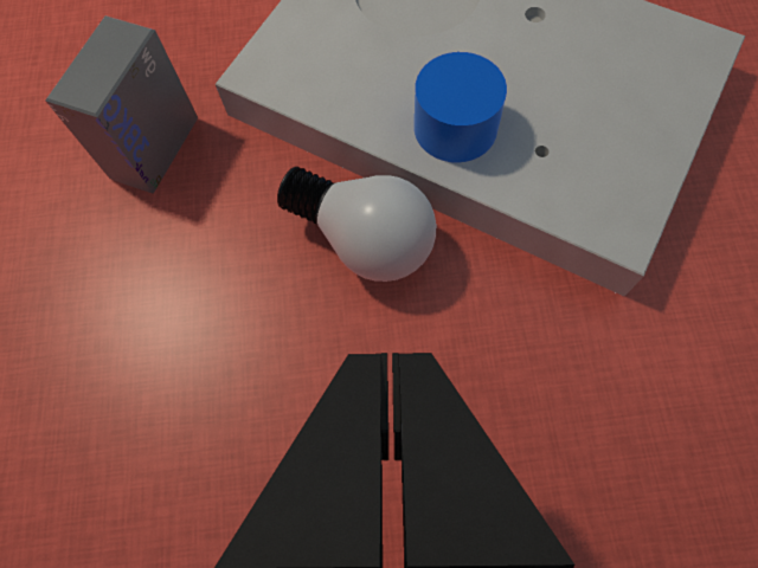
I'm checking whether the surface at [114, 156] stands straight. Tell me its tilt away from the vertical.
0°
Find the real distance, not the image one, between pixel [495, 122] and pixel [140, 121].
13 cm
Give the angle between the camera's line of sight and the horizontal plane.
68°
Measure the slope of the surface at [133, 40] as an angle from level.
0°
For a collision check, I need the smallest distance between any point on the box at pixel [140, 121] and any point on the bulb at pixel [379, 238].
6 cm
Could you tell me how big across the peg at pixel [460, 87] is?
3 cm
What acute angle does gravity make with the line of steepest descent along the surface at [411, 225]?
51°
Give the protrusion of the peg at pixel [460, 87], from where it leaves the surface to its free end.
2 cm
